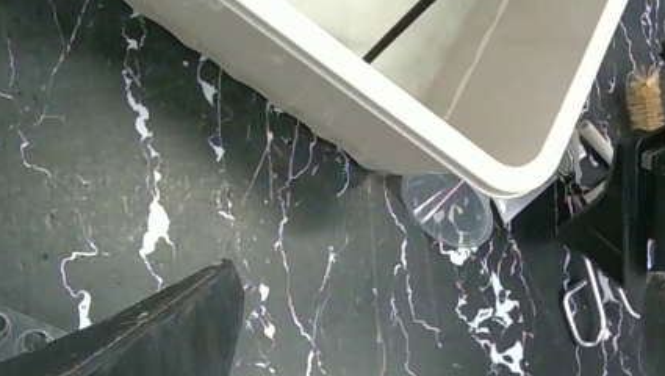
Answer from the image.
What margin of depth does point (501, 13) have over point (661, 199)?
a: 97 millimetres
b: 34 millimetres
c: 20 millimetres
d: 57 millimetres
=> d: 57 millimetres
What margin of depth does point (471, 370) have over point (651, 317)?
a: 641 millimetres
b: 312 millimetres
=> b: 312 millimetres
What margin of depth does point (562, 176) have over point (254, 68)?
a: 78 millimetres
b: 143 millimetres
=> b: 143 millimetres
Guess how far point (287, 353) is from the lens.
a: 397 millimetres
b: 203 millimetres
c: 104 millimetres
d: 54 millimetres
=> a: 397 millimetres
